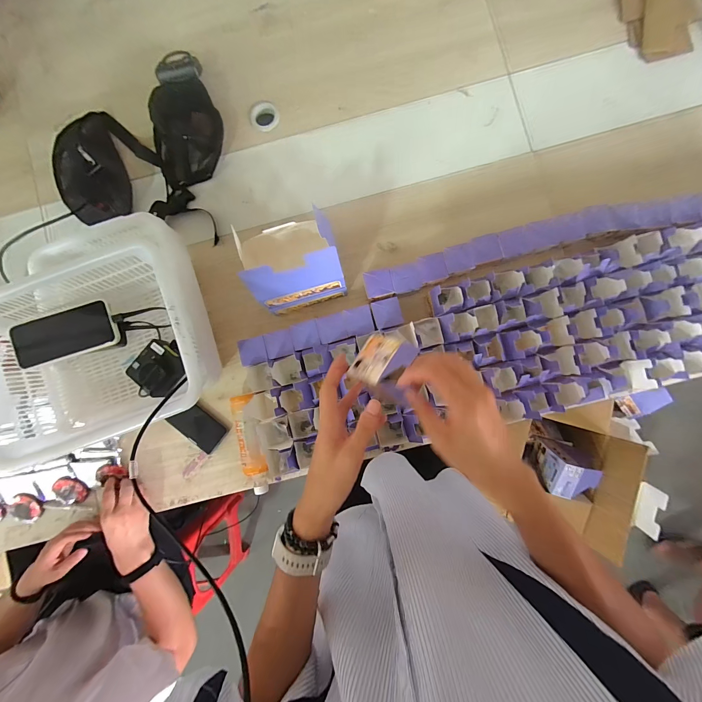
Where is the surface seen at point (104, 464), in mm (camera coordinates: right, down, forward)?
(-568, 261, 715)

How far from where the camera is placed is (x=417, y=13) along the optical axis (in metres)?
0.794

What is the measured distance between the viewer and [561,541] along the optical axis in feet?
0.944

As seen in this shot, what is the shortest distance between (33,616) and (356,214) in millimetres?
1245

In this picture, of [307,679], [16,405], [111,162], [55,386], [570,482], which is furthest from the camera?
[570,482]

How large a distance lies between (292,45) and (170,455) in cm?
106.7

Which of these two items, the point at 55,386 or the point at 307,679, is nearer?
the point at 307,679

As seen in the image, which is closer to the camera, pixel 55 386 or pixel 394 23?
pixel 55 386

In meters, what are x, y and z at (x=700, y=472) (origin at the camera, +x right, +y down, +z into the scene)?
(1.696, 0.589, 1.507)

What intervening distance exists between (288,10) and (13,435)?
1.131 meters

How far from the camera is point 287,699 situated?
28.6 cm

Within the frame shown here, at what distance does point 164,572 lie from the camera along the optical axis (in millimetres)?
706

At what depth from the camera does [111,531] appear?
65.3cm

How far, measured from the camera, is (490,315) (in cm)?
69.8

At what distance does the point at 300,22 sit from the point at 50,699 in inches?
60.87

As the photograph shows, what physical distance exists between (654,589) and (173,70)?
8.303ft

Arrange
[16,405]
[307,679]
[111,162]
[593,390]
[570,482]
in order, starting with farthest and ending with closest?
[570,482] → [111,162] → [593,390] → [16,405] → [307,679]

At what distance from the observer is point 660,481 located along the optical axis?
162.9 centimetres

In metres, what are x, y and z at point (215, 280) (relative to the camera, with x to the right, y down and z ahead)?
(-0.335, -0.174, 0.770)

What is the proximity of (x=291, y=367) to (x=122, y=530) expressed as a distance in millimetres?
496

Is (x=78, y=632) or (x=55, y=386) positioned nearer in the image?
(x=55, y=386)

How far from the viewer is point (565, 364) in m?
0.643

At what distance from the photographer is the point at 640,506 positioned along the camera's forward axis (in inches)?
47.16
